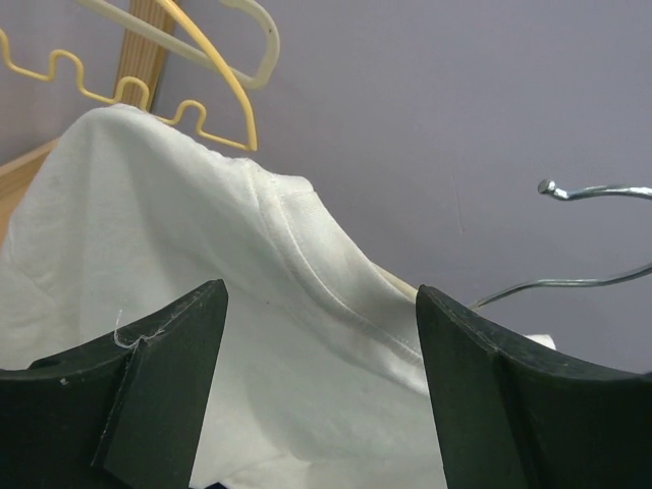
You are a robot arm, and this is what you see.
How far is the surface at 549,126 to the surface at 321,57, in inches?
About 12.6in.
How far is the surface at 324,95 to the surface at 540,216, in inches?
About 13.9in.
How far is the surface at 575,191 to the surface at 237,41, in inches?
About 21.1in.
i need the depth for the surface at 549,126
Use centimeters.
About 48.0cm.
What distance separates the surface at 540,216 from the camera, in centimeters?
About 53.4cm.
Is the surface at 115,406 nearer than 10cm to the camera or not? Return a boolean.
True
